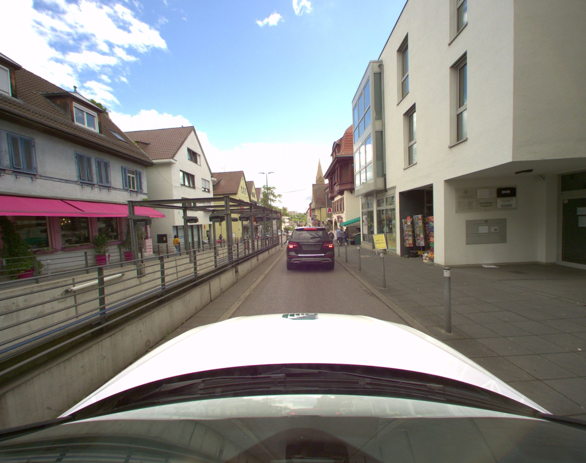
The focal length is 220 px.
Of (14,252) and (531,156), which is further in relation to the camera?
(14,252)

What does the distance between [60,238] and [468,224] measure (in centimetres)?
1801

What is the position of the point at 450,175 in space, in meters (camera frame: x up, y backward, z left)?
(1.71, -6.95, -4.86)

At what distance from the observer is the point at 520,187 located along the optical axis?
23.9 ft

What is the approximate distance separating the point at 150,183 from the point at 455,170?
902 inches

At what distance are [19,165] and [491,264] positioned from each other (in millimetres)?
19113

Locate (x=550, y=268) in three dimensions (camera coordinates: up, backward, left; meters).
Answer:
(-1.14, -6.72, -7.77)

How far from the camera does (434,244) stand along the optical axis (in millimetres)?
7991

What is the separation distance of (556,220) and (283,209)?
22703 mm

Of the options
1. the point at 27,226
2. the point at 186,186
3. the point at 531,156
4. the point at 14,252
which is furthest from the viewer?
the point at 186,186

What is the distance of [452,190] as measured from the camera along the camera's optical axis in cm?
730

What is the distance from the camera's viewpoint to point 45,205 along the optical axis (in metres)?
9.84

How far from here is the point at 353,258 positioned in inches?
446

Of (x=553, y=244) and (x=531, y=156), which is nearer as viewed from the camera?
(x=531, y=156)

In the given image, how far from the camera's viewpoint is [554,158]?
496cm

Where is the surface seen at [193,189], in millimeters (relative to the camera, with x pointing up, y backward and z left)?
(4358, -23922, 11322)

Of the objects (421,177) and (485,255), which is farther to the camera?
(421,177)

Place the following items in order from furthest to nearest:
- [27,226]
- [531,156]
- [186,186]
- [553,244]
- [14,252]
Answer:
[186,186] > [27,226] > [14,252] > [553,244] > [531,156]

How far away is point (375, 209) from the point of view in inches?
546

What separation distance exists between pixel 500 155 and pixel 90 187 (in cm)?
1828

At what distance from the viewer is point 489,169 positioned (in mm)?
5823

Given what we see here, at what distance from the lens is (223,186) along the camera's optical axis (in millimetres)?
41674

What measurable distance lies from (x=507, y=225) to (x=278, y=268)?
27.1 feet
